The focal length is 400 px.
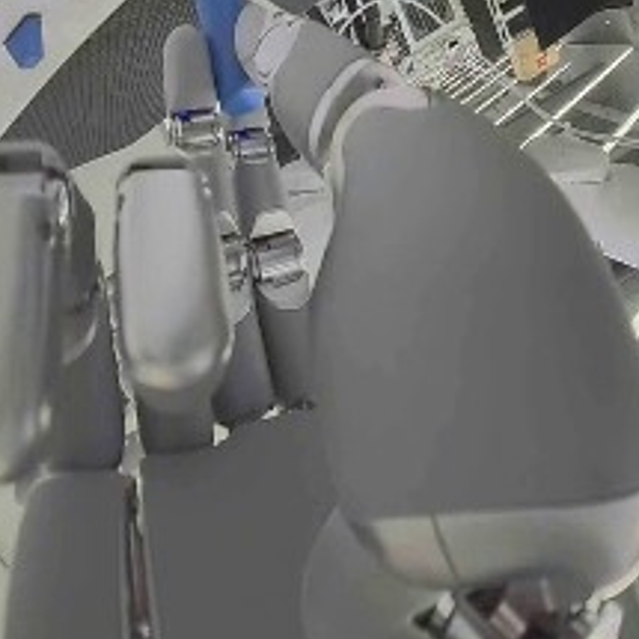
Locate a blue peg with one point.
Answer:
(218,25)

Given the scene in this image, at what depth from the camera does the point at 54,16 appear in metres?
0.17

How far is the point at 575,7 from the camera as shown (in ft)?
6.43

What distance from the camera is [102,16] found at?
0.668 feet

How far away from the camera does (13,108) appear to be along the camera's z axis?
0.23m

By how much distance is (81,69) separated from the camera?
0.860 ft

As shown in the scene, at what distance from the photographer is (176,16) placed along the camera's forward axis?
0.923 feet

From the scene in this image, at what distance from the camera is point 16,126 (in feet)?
0.86
